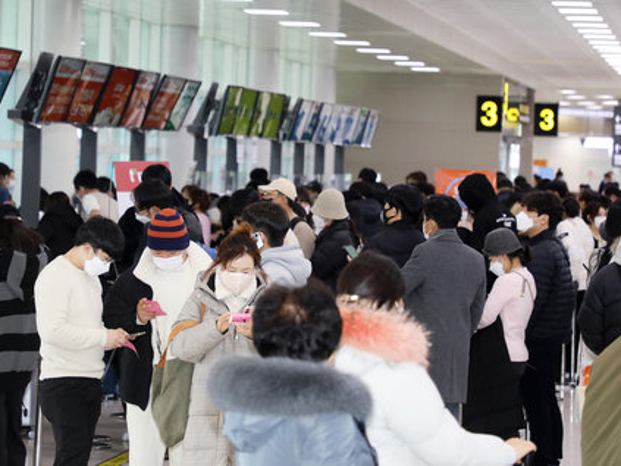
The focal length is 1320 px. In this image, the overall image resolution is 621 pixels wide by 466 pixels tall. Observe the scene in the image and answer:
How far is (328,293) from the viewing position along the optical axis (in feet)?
11.1

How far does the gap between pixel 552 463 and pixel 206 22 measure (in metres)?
11.2

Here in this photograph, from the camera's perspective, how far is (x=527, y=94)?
1400 inches

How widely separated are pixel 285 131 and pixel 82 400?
1536 cm

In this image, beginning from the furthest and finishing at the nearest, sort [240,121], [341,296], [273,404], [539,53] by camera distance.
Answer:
[539,53] > [240,121] > [341,296] > [273,404]

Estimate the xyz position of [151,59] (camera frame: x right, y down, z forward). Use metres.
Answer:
(-2.31, -2.53, 19.25)

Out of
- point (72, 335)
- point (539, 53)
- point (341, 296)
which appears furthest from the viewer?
point (539, 53)

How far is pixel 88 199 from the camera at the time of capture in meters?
11.4

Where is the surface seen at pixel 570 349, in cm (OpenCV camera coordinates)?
(258, 115, 1318)

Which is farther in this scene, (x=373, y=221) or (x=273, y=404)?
(x=373, y=221)

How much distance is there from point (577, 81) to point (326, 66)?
10.3m

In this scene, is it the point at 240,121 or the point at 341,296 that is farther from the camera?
the point at 240,121

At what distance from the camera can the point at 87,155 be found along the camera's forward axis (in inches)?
547

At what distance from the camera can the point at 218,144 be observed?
80.3ft

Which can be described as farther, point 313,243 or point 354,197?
point 354,197

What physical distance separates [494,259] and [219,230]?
6.96m

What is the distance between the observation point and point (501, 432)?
7308mm

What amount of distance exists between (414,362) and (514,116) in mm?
28616

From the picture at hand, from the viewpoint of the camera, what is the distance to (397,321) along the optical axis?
365cm

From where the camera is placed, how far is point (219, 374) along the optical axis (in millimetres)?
3319

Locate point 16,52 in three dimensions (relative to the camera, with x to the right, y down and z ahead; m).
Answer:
(-2.42, -1.49, 10.87)

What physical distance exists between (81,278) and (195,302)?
2.99 ft

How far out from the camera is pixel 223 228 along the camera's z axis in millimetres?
12654
